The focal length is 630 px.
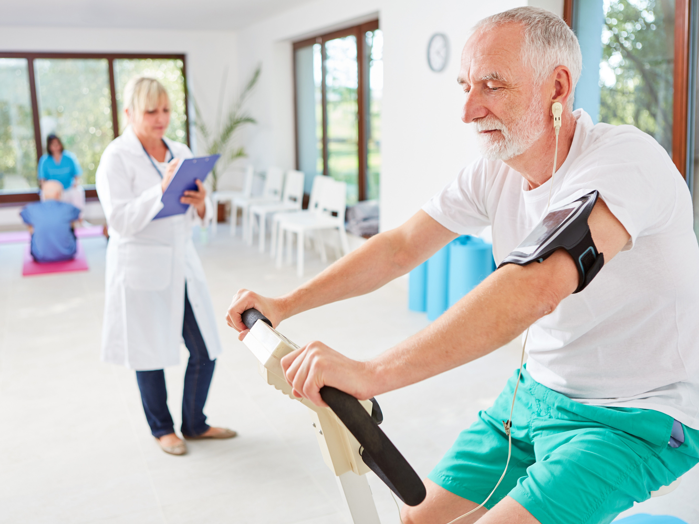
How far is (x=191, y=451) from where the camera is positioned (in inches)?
101

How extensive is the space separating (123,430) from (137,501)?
588 mm

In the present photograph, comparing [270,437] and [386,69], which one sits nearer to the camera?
[270,437]

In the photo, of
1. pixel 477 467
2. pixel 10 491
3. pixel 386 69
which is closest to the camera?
pixel 477 467

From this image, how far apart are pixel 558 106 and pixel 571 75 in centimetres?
7

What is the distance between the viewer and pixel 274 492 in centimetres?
227

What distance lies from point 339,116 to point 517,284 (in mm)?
5838

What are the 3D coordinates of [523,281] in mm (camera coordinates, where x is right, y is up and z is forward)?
(264, -29, 967)

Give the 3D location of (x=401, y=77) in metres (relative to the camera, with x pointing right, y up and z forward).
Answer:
(0.40, 1.42, 4.87)

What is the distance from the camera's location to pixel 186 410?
8.52ft

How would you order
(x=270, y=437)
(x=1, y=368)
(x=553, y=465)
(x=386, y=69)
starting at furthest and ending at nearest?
(x=386, y=69) → (x=1, y=368) → (x=270, y=437) → (x=553, y=465)

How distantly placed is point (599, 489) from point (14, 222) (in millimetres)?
8557

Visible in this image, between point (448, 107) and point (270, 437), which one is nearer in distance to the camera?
point (270, 437)

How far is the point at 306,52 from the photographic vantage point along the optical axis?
7194 mm

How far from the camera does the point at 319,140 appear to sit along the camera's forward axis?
7096 mm

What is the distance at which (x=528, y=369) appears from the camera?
1.44 m

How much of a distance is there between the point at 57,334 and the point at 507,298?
3.74m

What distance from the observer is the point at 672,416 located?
1.20 metres

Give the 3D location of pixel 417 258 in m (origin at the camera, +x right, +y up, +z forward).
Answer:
(0.16, 0.01, 1.54)

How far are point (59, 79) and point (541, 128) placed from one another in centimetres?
847

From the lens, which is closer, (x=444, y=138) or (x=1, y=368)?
(x=1, y=368)

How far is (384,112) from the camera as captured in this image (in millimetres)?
5176

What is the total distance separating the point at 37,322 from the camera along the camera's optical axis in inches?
168
